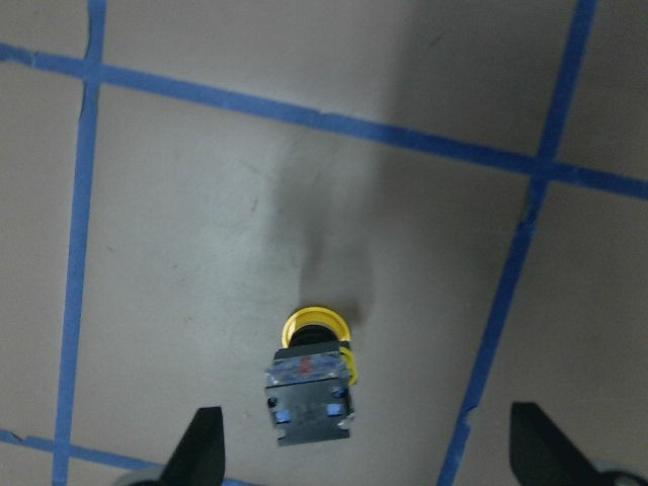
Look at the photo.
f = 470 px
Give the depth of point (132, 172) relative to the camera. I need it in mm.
248
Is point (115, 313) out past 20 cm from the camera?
yes
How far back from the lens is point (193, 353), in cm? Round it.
28
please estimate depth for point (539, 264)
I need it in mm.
258
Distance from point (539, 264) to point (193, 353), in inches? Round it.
8
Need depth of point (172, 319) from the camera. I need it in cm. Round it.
27
